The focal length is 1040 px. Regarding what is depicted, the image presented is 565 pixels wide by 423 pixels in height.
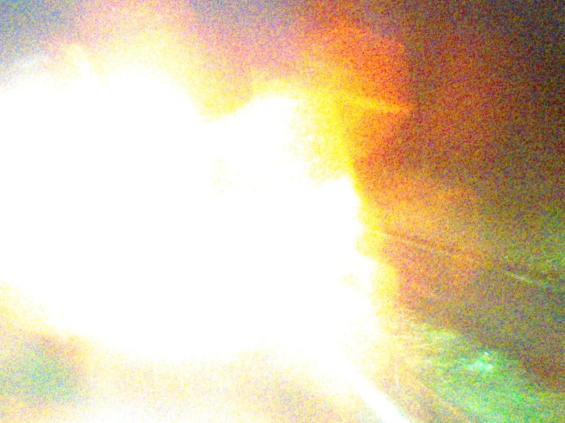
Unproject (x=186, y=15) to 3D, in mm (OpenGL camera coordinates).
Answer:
(-661, 1294, -7132)

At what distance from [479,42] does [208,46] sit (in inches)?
834

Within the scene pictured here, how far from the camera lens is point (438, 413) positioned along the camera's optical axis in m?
6.79

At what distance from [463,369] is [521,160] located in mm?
17510

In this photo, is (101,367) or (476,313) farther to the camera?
(476,313)

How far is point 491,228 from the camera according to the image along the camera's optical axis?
844 inches

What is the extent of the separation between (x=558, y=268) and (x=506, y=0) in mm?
9715

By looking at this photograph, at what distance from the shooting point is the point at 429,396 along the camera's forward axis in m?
7.16

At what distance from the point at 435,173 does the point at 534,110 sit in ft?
22.7

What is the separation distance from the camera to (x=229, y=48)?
714 centimetres

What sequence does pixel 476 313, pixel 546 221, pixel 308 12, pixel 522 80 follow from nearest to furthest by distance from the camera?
1. pixel 476 313
2. pixel 546 221
3. pixel 522 80
4. pixel 308 12

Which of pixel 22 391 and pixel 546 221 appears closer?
pixel 22 391

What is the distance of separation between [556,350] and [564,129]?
13977 millimetres

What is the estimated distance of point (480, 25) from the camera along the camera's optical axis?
1099 inches

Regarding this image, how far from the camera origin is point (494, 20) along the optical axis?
27.8 meters

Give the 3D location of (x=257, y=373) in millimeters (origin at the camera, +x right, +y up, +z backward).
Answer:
(-180, -1099, -7515)

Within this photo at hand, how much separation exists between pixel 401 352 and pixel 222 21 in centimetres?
290

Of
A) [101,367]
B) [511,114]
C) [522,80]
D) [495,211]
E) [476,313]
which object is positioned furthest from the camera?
[511,114]

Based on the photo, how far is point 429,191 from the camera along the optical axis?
29676mm

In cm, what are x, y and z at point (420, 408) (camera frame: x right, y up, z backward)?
(92, -127, -729)

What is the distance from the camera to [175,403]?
708 cm

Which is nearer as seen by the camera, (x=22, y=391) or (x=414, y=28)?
(x=22, y=391)

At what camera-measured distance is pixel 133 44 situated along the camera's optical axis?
7.05m
